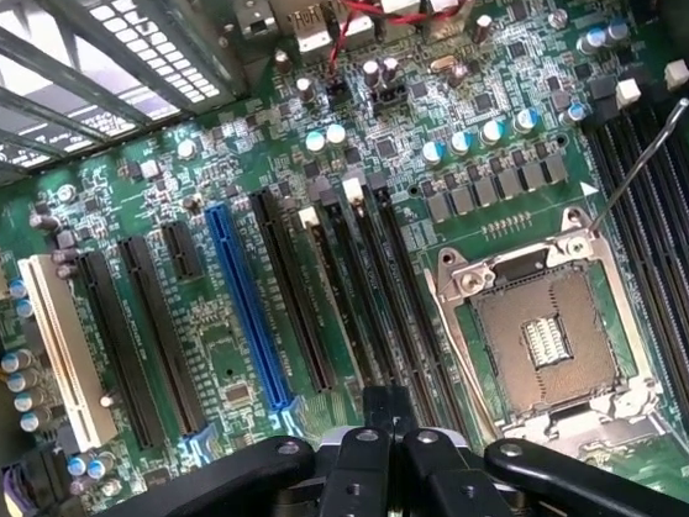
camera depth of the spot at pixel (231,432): 8.5 inches
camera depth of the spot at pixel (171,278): 8.6 inches
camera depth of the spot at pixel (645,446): 8.1 inches
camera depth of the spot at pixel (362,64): 8.3 inches
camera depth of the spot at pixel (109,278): 8.5 inches
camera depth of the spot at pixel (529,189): 7.9 inches
